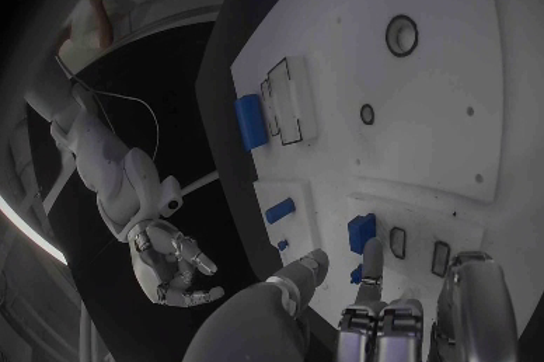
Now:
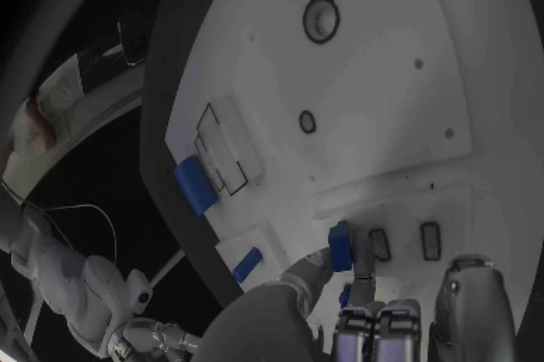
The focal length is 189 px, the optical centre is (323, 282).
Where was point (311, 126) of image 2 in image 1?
[370, 119]
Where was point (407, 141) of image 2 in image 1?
[443, 168]
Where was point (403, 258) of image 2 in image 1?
[414, 263]
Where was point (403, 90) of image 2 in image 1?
[451, 126]
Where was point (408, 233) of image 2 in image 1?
[424, 243]
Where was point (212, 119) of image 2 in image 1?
[284, 73]
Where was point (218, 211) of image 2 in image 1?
[265, 152]
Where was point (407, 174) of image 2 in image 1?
[436, 195]
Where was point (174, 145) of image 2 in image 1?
[239, 78]
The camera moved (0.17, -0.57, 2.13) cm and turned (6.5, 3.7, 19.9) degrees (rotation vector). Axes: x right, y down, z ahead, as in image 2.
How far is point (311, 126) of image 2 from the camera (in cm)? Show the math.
Same point in image 1: (370, 119)
Lens distortion: too large to triangulate
Depth ≈ 10.4 cm
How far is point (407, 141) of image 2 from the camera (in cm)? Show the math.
Same point in image 1: (443, 168)
Lens distortion: too large to triangulate
Depth ≈ 8.3 cm
